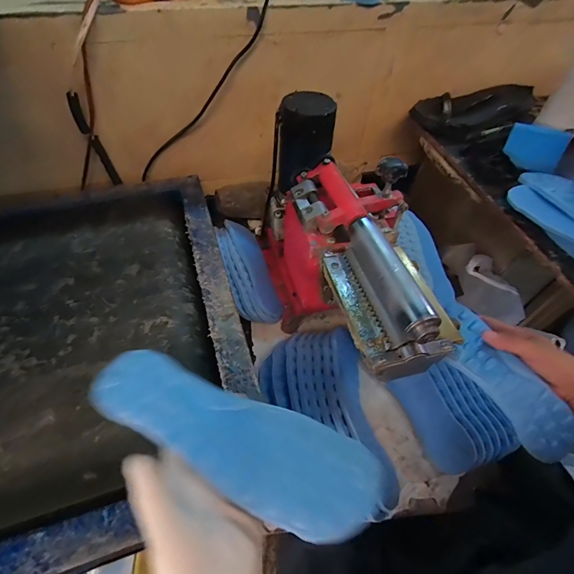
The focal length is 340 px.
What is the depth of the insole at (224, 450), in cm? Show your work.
Opposite edges: (97, 375), (376, 515)
Physical size: about 27.2 cm
Size in the image = sqrt((376 - 97)^2 + (515 - 375)^2) = 312 px
Depth = focal length * physical size / size in the image = 340 * 27.2 / 312 = 29.6 cm
